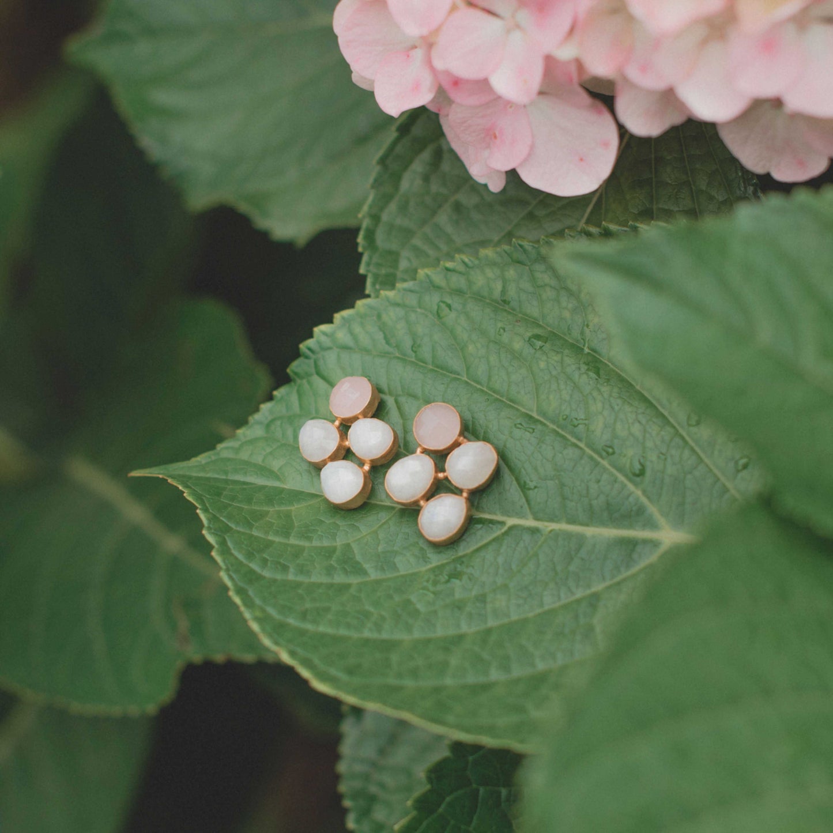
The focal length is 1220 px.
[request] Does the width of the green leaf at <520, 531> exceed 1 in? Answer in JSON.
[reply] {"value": true}
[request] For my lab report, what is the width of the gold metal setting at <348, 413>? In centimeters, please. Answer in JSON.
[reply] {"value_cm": 1.8}
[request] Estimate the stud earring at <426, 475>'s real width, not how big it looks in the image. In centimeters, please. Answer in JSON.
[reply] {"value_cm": 1.8}
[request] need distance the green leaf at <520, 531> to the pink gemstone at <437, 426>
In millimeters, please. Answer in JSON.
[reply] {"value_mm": 24}
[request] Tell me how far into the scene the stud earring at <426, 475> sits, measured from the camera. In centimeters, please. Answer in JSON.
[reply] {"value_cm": 21.7}
